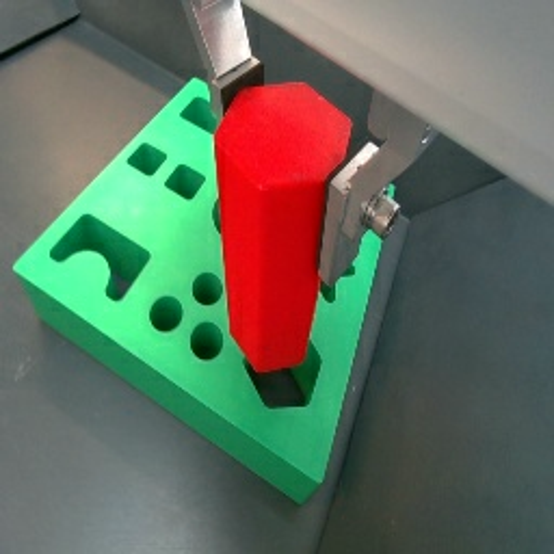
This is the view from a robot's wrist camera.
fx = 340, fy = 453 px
which is nearer, pixel (195, 503) or pixel (462, 239)
Reply in plain English. Pixel (195, 503), I think.
which is nearer, pixel (483, 390) or pixel (269, 273)
Reply in plain English. Pixel (269, 273), I think.
which is nearer, pixel (516, 156) or pixel (245, 507)
Reply in plain English. Pixel (516, 156), I think.
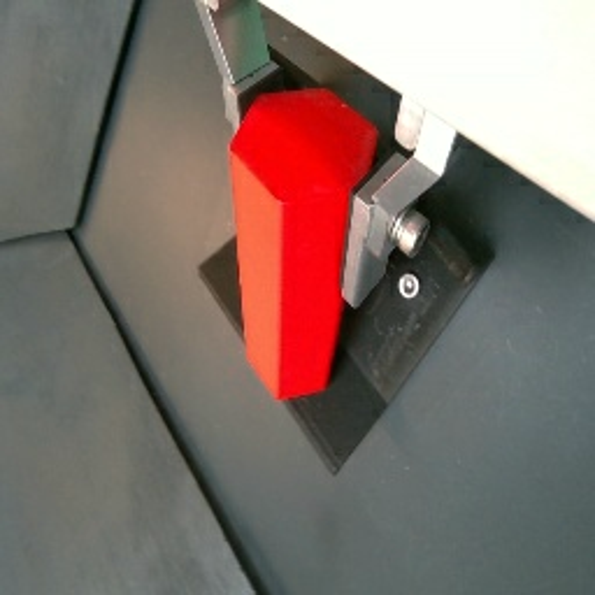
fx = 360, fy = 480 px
which is nearer, pixel (101, 326) or pixel (105, 558)
Reply in plain English. Pixel (105, 558), I think.
which is nearer, pixel (203, 40) or pixel (400, 345)
Reply in plain English. Pixel (400, 345), I think.
which is nearer, pixel (159, 312) or pixel (417, 433)
Reply in plain English. Pixel (417, 433), I think.
